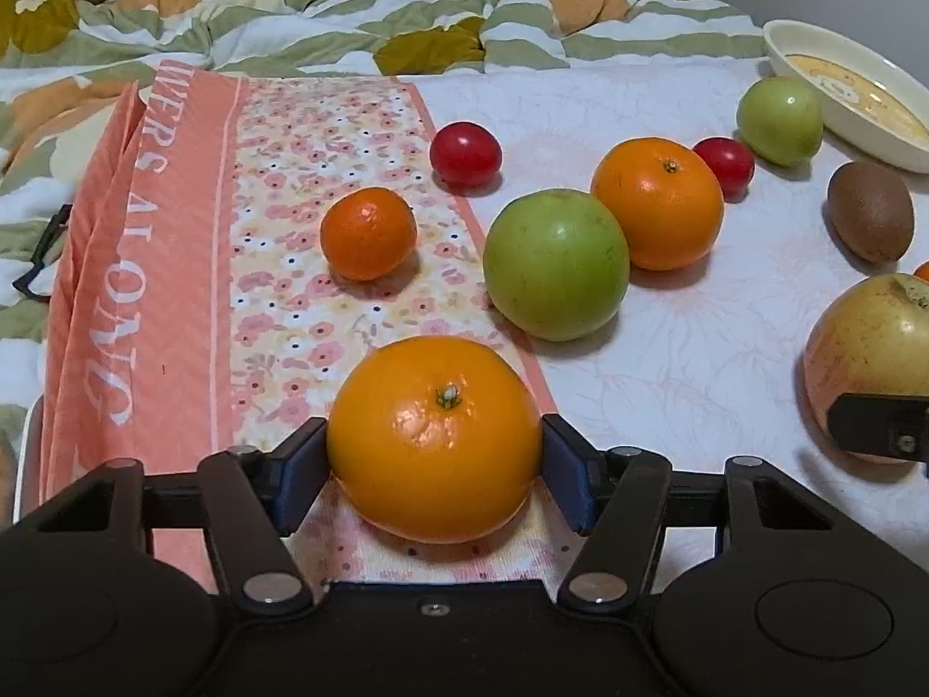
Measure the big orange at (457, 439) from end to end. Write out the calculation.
True size ≈ 5.3 cm
Edge pixels: (327, 439), (540, 439)
Apparent size = 540 − 327 = 213 px
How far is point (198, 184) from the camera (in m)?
0.263
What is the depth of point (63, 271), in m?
0.186
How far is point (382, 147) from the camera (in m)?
0.279
